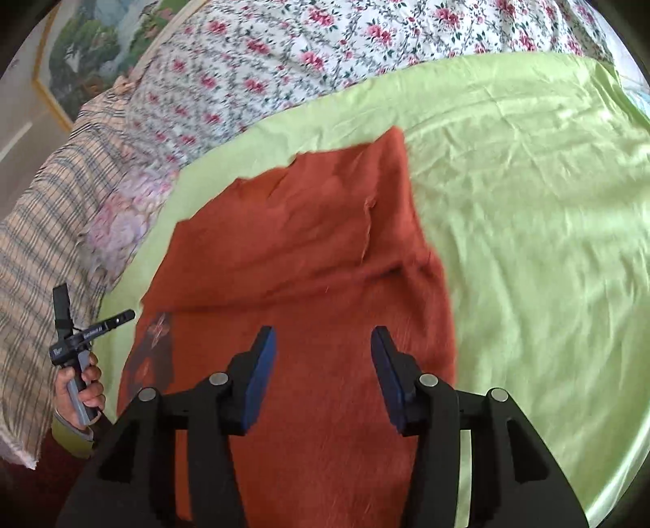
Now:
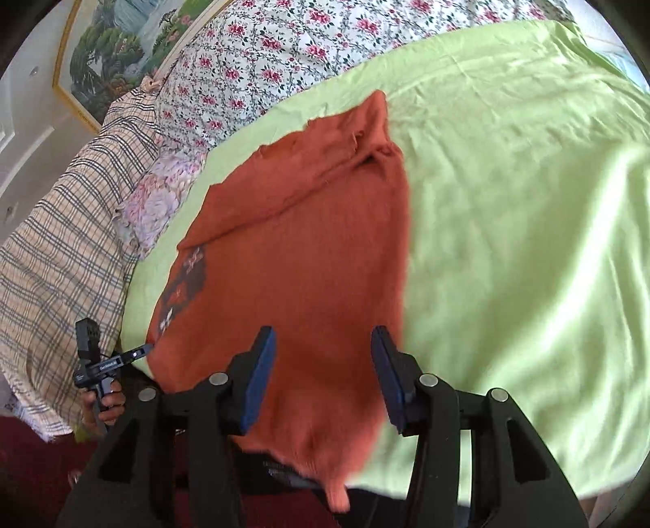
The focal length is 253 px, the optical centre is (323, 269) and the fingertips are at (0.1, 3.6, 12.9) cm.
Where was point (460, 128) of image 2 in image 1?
[520, 232]
